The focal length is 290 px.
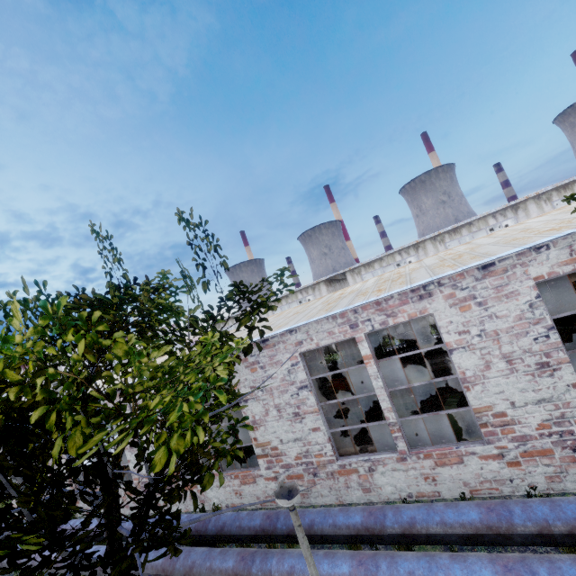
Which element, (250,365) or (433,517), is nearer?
(433,517)

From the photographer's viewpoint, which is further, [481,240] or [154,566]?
[481,240]

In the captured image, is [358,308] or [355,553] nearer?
[355,553]

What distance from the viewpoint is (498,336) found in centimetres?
631

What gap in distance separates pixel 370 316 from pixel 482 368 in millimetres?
2672

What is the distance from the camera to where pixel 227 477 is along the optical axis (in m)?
9.59

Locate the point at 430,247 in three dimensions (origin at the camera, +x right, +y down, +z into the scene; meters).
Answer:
(13.21, -3.79, 26.67)

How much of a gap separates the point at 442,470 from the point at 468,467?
1.88 ft

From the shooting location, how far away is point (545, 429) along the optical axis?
19.9 ft

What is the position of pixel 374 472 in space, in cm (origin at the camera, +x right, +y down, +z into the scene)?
(228, 486, 757)

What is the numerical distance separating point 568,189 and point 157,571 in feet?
107

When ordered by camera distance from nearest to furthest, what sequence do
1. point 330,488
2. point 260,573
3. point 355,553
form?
point 355,553 → point 260,573 → point 330,488

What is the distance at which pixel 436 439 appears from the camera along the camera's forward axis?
919 cm

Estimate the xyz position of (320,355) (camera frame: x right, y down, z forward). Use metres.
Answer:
(2.40, 4.96, 21.03)

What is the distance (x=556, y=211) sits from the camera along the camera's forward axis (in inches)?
373

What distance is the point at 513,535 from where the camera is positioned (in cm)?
442

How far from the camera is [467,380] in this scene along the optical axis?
6.59 meters

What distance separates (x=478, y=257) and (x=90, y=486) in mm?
8068

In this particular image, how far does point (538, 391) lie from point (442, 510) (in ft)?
10.8

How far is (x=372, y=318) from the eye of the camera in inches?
291

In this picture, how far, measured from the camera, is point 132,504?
11.6m

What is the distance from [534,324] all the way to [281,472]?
7694 millimetres

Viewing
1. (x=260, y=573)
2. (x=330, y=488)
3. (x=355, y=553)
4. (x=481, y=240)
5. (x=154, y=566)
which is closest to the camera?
(x=355, y=553)
